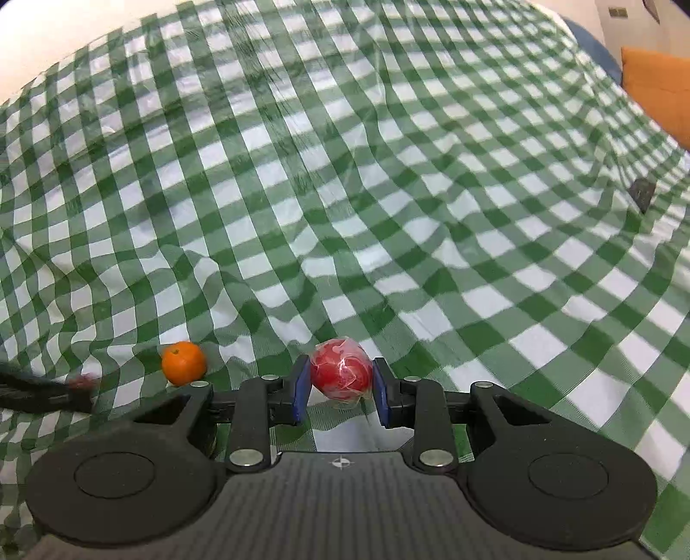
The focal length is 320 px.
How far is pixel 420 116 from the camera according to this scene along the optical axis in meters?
0.41

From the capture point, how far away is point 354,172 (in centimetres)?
38.0

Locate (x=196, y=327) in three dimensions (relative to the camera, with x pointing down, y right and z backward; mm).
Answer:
(37, -139, -283)

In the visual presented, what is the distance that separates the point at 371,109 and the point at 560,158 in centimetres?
27.9

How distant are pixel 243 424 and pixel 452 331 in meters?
0.17

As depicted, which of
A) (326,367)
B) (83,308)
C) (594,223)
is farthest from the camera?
(83,308)

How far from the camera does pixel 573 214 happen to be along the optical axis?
0.29m

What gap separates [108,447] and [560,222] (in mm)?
387

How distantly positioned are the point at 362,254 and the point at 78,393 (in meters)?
0.28

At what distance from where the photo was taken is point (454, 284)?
0.24 meters

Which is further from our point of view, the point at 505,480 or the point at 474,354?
the point at 474,354

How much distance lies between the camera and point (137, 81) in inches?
12.27

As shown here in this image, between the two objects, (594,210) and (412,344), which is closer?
(412,344)

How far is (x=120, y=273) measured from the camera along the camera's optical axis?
312 mm

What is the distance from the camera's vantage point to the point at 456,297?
0.23m

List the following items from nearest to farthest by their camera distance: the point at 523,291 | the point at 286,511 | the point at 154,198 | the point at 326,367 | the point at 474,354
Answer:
the point at 286,511 → the point at 326,367 → the point at 474,354 → the point at 523,291 → the point at 154,198

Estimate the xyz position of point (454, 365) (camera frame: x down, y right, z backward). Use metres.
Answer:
(0.046, 0.067, -0.181)

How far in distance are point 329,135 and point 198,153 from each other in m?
0.17

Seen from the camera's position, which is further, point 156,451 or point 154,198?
point 154,198

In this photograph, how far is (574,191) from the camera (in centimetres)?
31.6

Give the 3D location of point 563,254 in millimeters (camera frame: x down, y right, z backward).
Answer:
(-31, 208, -251)

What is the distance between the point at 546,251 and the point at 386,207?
7.09 inches

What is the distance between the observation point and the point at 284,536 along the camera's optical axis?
3.7 centimetres
